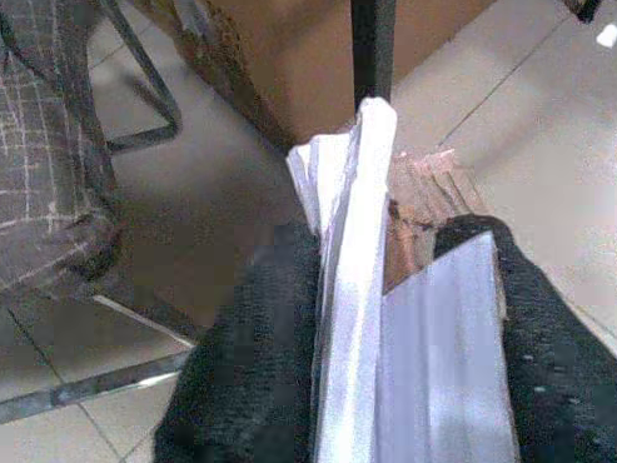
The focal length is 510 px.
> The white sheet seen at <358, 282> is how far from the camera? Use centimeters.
About 7.2 cm.
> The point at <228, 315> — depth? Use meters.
Roughly 0.068 m.
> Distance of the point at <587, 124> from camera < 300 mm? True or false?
False
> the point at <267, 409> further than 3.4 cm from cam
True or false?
True
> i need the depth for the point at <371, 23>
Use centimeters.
About 30.5 cm from the camera.
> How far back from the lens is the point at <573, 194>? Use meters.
0.705 m, roughly.
